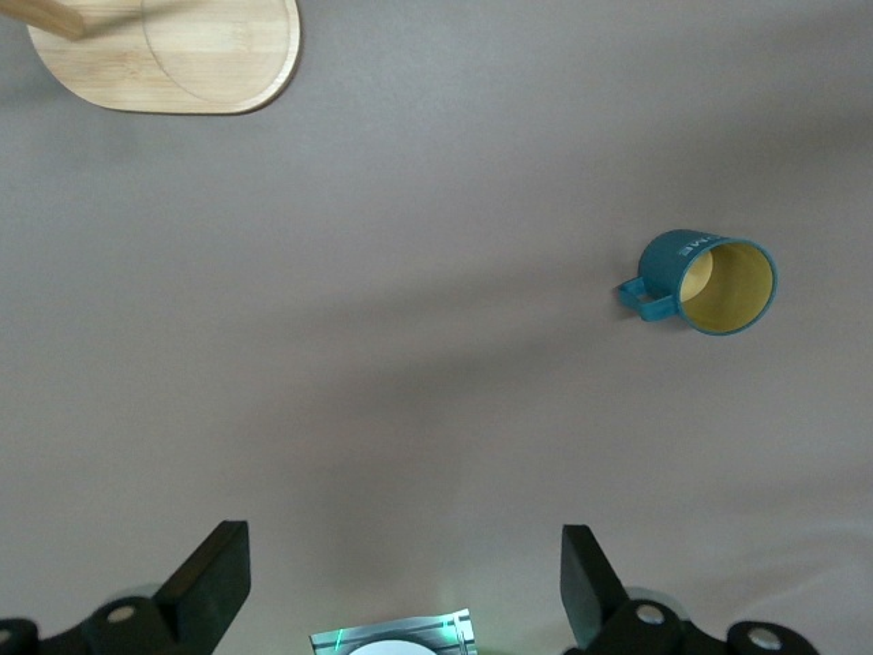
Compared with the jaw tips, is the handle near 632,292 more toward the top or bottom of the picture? top
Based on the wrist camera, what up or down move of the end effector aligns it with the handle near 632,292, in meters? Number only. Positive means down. -0.071
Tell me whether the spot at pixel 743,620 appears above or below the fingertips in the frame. below
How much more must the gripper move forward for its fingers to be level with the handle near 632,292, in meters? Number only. 0.326
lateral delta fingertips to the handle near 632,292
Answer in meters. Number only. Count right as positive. 0.185
